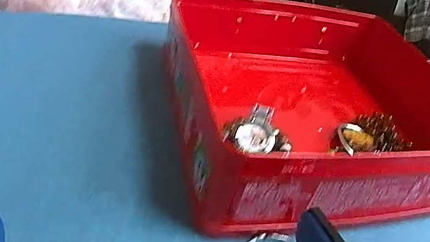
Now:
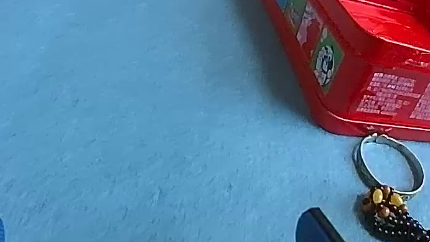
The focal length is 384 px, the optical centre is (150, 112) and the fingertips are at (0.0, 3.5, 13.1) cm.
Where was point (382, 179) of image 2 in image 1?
out of view
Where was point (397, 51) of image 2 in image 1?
[269, 163]
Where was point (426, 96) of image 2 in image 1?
[319, 194]
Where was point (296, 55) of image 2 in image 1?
[183, 150]
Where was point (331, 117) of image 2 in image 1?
[209, 223]
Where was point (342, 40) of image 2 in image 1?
[210, 153]
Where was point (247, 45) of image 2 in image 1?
[141, 133]
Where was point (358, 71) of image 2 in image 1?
[229, 184]
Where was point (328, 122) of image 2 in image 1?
[208, 226]
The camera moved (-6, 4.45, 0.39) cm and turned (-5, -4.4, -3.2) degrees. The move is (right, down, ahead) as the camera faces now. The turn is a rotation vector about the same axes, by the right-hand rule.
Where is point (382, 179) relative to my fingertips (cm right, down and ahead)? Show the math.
In image 1: out of view, so can't triangulate
Depth by eye: about 18.7 cm
Right of the camera: about 13.2 cm
Down from the camera: about 3.8 cm
From the fingertips = (right, down, depth) - fingertips = (13.2, 3.8, 18.7) - (0.0, 3.5, 13.1) = (13.2, 0.3, 5.6) cm
Between the fingers? no
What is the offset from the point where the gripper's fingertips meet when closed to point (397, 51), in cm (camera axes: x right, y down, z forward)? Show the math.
In image 1: (269, 163)
Lens distortion: too large to triangulate
Depth by eye: about 16.9 cm
Right of the camera: about 12.9 cm
Down from the camera: about -3.2 cm
From the fingertips = (right, down, depth) - fingertips = (12.9, -3.2, 16.9) - (0.0, 3.5, 13.1) = (12.9, -6.7, 3.8) cm
Between the fingers? no
